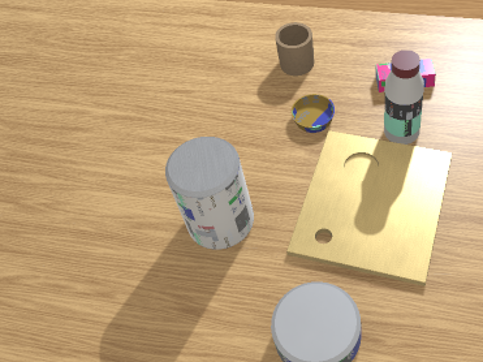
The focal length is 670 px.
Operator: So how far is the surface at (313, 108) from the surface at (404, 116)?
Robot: 5.1 inches
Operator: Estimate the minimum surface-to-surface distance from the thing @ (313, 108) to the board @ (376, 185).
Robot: 0.3 inches
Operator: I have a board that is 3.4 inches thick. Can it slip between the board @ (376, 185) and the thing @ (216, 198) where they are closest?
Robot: No
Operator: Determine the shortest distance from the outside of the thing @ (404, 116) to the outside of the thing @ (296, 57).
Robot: 5.1 inches
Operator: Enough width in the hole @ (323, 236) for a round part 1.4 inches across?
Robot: No
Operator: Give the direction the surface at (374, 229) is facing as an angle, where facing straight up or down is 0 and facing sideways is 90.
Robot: 0°
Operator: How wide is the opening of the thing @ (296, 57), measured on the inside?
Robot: 1.5 inches
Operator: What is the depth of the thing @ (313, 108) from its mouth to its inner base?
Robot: 0.5 inches
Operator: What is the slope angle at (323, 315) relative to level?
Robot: 0°
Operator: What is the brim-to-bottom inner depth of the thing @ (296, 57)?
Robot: 1.8 inches
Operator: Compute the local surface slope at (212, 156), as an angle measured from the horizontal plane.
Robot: 0°
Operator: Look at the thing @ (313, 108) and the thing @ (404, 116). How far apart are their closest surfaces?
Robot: 2.4 inches
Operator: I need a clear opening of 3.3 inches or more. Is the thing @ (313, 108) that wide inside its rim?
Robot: No
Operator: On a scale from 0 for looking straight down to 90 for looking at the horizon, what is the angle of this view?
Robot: 36°
